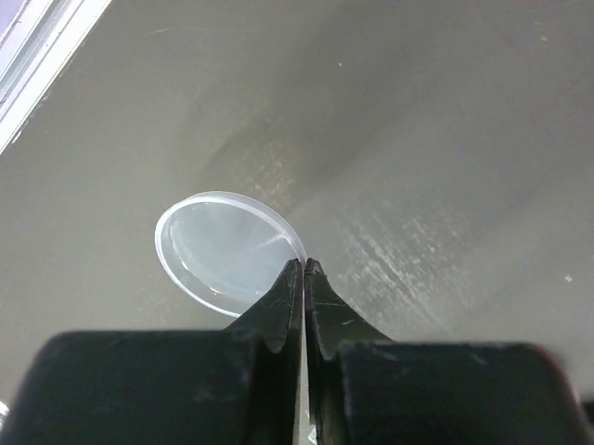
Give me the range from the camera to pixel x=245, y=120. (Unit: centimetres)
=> 17.3 cm.
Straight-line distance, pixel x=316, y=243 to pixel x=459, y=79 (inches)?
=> 4.0 in.
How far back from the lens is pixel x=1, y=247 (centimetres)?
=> 22.2 cm.
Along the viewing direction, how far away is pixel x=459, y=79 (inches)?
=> 6.1 in.
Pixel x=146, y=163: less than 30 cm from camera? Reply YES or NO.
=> YES.
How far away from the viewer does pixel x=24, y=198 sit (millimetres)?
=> 206 mm.
